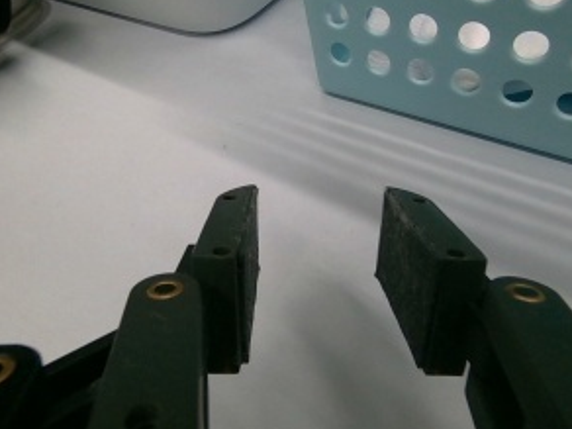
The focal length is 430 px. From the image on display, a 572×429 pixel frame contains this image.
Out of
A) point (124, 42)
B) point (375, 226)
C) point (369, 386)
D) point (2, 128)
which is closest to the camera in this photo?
point (369, 386)

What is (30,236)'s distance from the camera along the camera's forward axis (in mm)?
157

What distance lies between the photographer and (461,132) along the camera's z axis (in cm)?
14.9

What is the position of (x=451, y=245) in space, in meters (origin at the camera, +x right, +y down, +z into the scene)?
(0.028, 0.005, 0.072)

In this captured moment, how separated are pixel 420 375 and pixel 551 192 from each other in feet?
0.230

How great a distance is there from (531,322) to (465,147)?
0.096 meters

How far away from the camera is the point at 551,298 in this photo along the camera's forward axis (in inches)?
2.58

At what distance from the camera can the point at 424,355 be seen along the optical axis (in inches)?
2.93

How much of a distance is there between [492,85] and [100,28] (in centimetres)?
21.9

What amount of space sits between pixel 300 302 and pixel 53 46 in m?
0.221

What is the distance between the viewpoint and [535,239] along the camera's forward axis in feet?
0.398

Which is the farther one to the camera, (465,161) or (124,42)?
(124,42)

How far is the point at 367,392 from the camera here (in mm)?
106

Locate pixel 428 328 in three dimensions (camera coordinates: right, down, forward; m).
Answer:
(0.024, 0.019, 0.072)

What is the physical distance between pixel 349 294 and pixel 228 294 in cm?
5.7

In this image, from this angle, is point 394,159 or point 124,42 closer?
point 394,159

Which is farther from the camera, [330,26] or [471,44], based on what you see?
[330,26]

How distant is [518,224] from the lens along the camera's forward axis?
125 millimetres

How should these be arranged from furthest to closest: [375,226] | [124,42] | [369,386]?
[124,42] > [375,226] > [369,386]

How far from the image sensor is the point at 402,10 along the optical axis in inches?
4.89

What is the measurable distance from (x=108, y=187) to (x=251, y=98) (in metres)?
0.069

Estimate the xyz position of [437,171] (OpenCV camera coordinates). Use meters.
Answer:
(0.051, -0.014, 0.141)

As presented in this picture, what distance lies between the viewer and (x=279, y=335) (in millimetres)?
118
